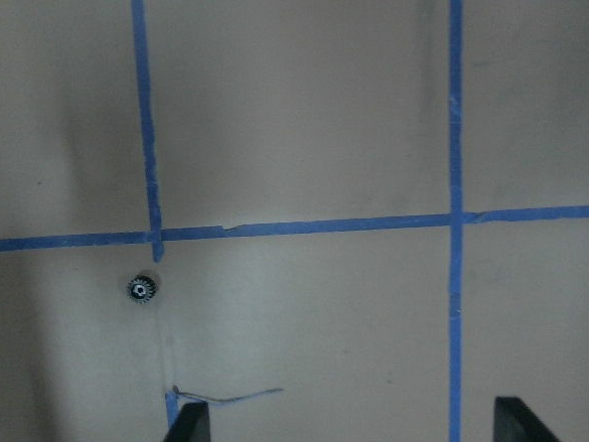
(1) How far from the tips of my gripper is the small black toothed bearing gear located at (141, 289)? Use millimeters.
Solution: 278
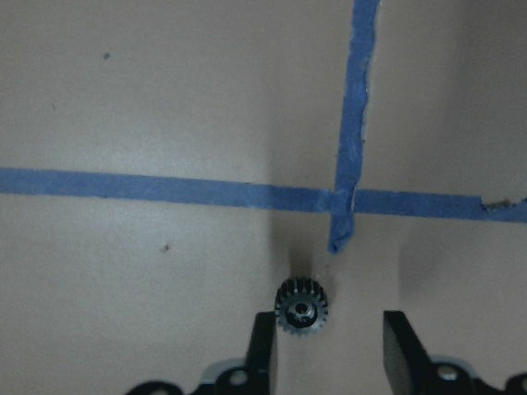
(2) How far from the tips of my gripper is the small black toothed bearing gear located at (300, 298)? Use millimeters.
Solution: 18
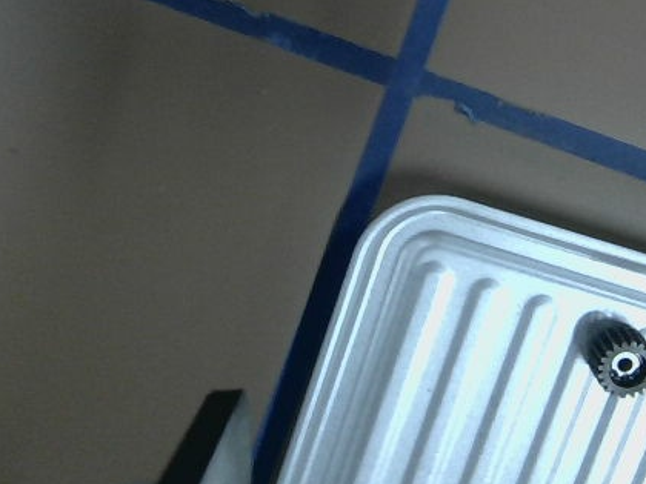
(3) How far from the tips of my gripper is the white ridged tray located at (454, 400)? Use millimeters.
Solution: 99
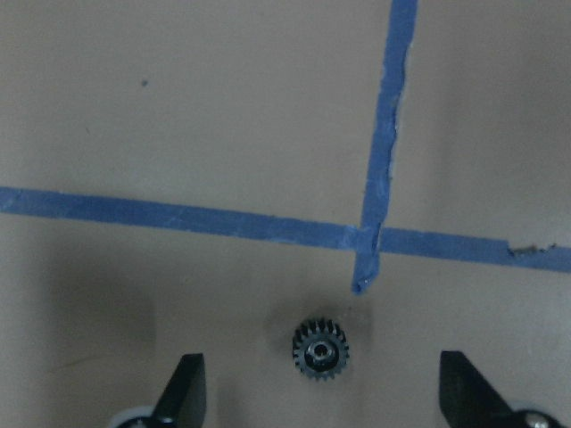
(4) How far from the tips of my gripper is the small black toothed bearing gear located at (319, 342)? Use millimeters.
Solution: 9
